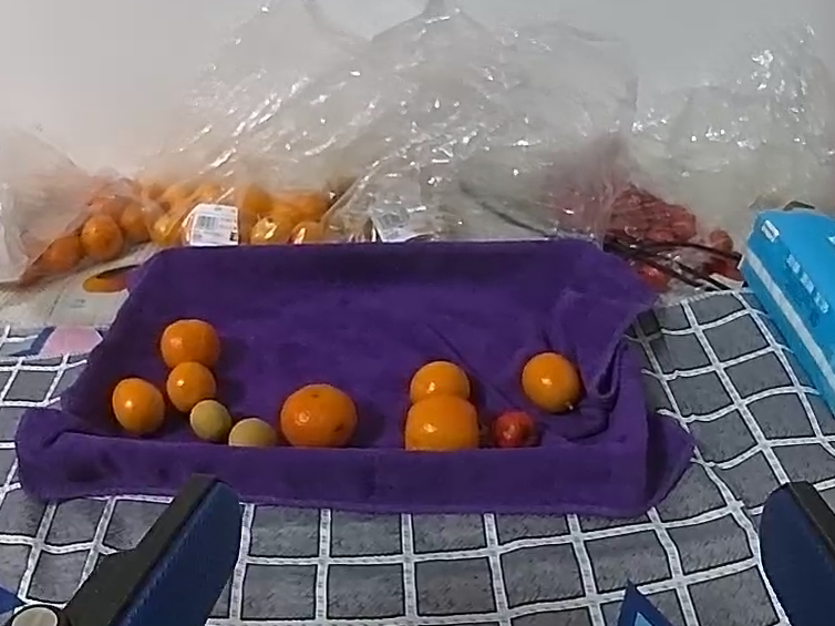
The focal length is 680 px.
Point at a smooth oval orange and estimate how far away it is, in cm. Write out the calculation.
Pixel: (319, 414)
Opposite edges: (280, 415), (357, 415)
Apparent size = 357 - 280 = 77 px
Physical size ~ 4.3 cm
Depth = focal length * physical size / apparent size = 680 * 4.3 / 77 = 38.0 cm
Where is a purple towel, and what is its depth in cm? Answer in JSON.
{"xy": [356, 315], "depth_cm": 47.1}
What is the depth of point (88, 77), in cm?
54.7
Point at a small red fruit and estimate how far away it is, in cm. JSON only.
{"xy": [509, 430], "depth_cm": 36.0}
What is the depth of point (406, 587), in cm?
30.0
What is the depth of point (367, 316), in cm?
47.1
